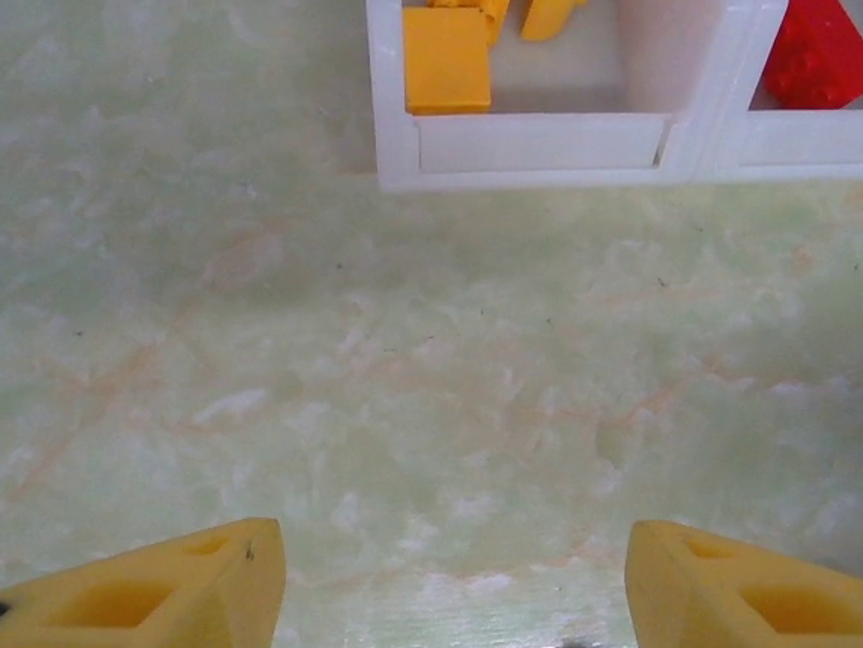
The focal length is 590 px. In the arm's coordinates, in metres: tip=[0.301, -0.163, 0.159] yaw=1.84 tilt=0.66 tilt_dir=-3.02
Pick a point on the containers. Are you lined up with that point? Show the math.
Containers: pixel (538, 145)
Where the gripper would land if lowered straight down: (415, 453)
Offset right in the picture ~ 0.039 m
Offset up in the picture ~ 0.113 m
Picture right, in the arm's axes = (cos(yaw), sin(yaw)) = (cos(1.84), sin(1.84)) = (-0.266, 0.964)
Picture up, in the arm's axes = (-sin(yaw), cos(yaw)) = (-0.964, -0.266)
Move = offset right * picture right + offset up * picture up = 0.039 * (-0.266, 0.964) + 0.113 * (-0.964, -0.266) = (-0.119, 0.008) m
New position = tip + move = (0.301, -0.163) + (-0.119, 0.008) = (0.182, -0.155) m
Distance to move = sqrt((-0.119)**2 + 0.008**2) = 0.119 m
Lined up (within 0.02 m)? 0.119 >= 0.02, so no
